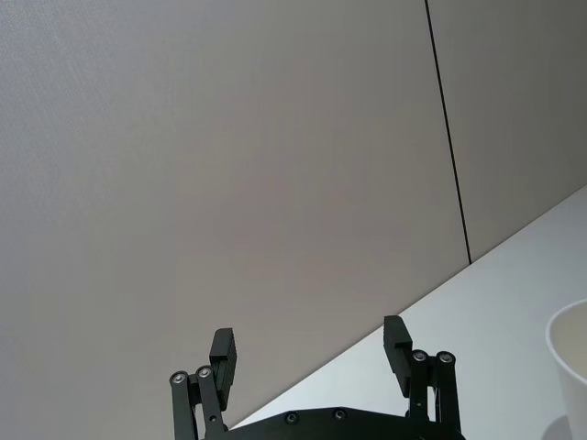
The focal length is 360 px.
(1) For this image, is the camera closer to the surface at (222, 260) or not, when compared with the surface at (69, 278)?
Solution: No
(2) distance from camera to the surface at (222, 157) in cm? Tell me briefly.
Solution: About 34.3 centimetres from the camera.
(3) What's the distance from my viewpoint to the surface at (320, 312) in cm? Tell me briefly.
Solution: That's 42.4 centimetres.
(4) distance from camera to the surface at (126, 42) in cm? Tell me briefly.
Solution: Its depth is about 28.9 centimetres.
